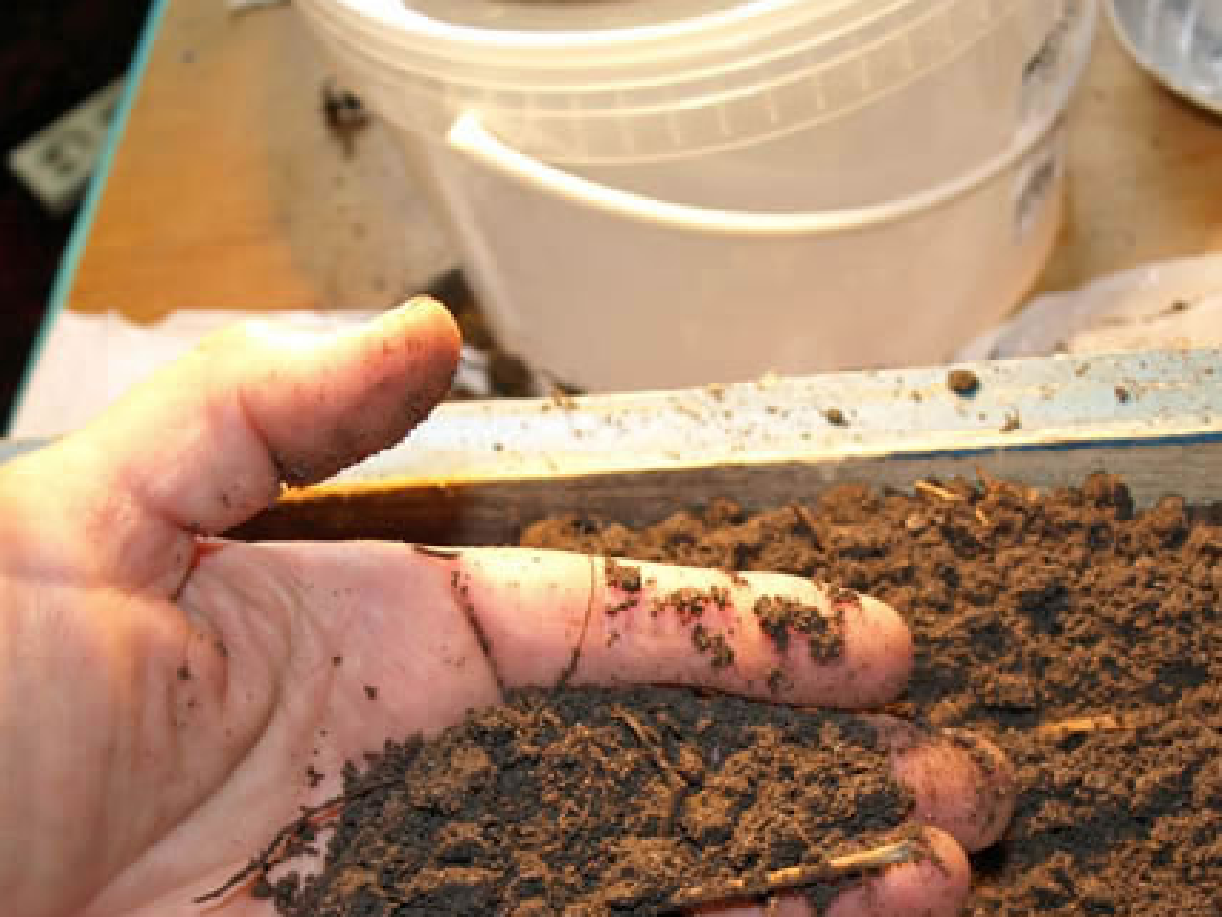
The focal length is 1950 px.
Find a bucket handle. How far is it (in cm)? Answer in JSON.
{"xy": [772, 224], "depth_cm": 44.0}
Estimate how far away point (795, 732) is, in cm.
36.6
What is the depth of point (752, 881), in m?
0.347
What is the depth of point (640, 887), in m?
0.345
